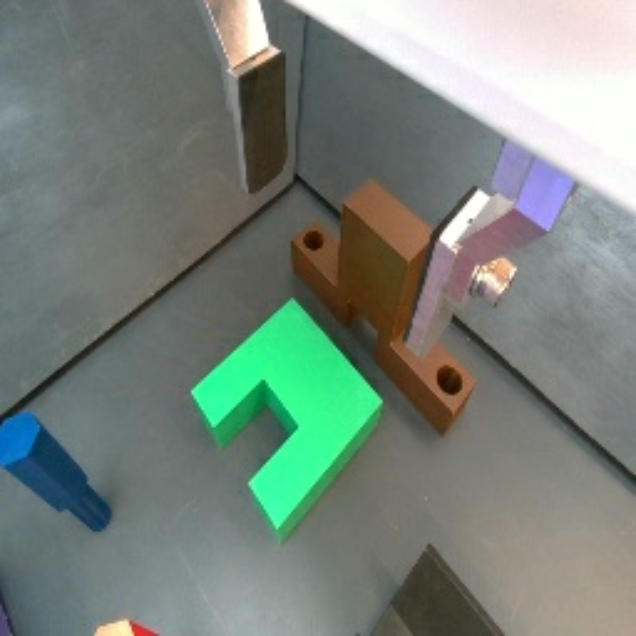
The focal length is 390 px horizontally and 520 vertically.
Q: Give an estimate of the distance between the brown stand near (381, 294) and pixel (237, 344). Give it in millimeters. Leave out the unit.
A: 131
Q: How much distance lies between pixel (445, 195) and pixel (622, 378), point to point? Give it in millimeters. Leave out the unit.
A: 173
